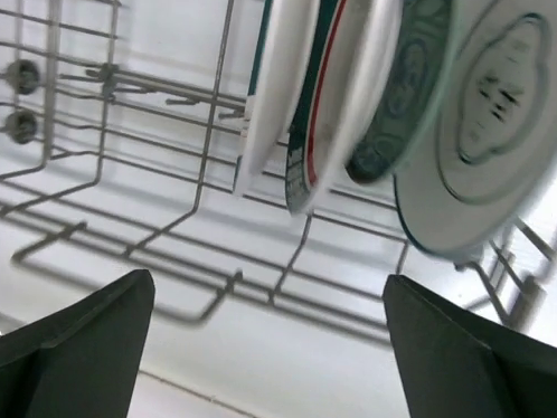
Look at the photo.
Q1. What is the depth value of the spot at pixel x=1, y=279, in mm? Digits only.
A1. 547

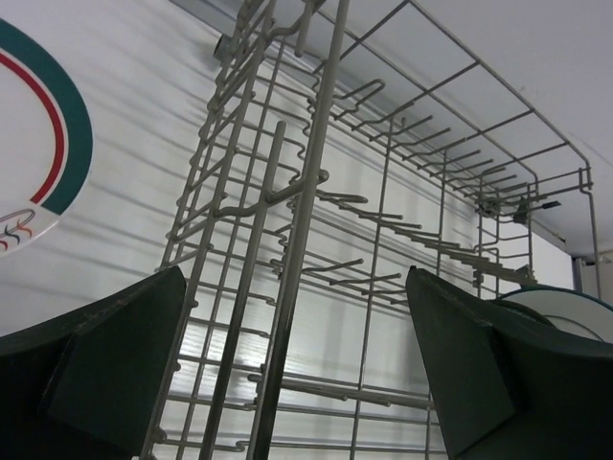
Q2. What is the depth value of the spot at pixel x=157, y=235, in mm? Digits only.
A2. 323

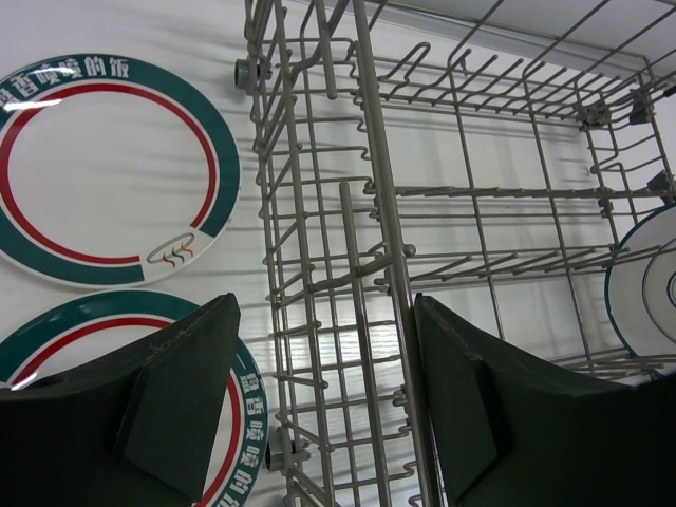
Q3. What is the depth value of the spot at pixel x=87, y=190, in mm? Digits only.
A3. 324

